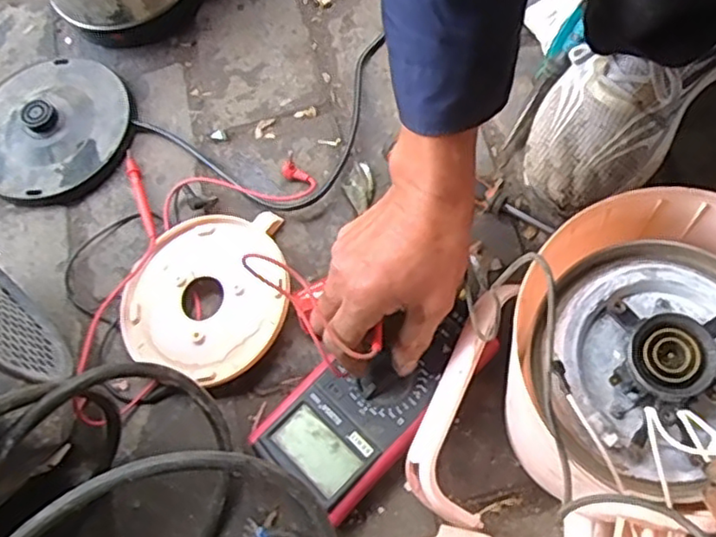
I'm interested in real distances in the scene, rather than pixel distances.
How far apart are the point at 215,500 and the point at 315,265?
0.195 metres

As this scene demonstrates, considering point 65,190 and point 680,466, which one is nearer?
point 680,466

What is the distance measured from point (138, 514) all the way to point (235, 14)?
0.471m

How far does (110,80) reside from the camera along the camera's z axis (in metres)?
0.650

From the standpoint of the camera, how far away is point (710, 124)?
1.787 feet

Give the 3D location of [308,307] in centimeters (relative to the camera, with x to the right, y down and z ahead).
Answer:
(-3.7, 3.1, 51.1)

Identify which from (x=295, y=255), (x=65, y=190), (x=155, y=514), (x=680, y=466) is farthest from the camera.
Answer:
(x=65, y=190)

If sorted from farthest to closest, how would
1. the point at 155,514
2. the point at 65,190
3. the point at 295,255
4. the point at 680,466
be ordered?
1. the point at 65,190
2. the point at 295,255
3. the point at 155,514
4. the point at 680,466

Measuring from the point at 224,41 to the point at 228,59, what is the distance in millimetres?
23

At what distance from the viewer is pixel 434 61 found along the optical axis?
0.358 metres

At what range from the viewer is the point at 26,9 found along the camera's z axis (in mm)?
721

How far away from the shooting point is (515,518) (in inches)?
18.09

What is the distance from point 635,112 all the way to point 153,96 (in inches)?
17.44

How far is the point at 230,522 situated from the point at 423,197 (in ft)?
0.921

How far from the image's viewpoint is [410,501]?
1.549 ft

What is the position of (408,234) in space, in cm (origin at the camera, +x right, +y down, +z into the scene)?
(3.2, -2.1, 40.5)

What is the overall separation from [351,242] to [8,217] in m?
0.372

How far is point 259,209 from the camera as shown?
574 mm

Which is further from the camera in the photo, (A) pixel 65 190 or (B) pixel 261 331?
(A) pixel 65 190

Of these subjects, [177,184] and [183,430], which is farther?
[177,184]

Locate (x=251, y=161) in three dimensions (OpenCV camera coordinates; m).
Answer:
(-0.095, -0.096, 0.597)

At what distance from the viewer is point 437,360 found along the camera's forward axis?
0.470 metres

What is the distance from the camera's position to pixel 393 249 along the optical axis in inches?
15.95
